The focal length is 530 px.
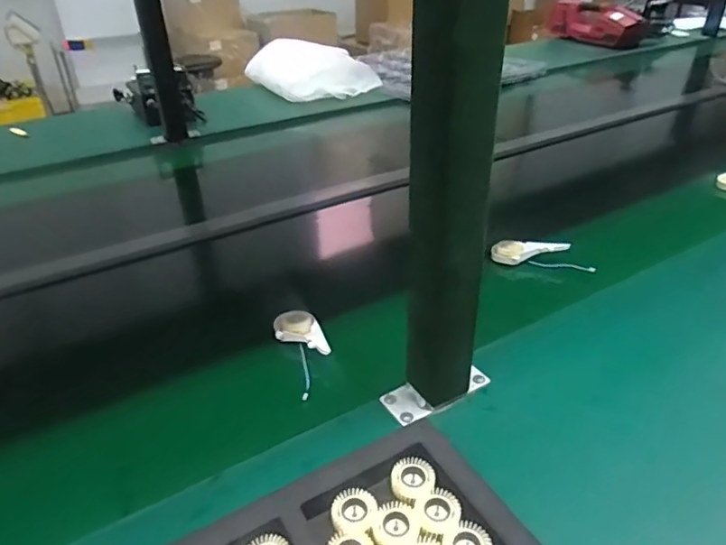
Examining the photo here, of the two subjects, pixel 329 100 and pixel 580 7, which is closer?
pixel 329 100

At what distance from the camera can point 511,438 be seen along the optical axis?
17.84 inches

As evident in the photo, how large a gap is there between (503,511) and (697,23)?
2.066 metres

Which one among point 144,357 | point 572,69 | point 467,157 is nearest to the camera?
point 467,157

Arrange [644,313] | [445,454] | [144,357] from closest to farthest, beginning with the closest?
1. [445,454]
2. [644,313]
3. [144,357]

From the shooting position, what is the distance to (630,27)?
165.4cm

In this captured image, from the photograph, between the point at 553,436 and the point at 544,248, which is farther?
the point at 544,248

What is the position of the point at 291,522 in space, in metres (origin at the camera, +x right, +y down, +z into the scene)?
(-0.048, 0.167, 0.351)

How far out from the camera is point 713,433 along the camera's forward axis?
0.452m

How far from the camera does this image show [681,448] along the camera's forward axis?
447 mm

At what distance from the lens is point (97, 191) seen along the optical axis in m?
1.228

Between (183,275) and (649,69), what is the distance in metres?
1.809

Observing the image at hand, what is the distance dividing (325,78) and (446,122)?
1144mm

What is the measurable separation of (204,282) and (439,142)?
125.3cm

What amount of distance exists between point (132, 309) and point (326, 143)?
69.1 centimetres

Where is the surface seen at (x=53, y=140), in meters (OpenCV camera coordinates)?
(-0.898, -0.384, 1.535)

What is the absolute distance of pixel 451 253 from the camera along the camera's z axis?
1.266 ft

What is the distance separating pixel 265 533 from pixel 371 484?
0.273ft

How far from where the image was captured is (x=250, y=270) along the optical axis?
136.3 centimetres

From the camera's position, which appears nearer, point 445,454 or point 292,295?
point 445,454

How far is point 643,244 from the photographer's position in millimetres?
718

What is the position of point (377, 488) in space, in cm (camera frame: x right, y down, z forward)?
(1.1, 16.0, 39.0)

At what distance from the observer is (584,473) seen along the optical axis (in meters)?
0.442
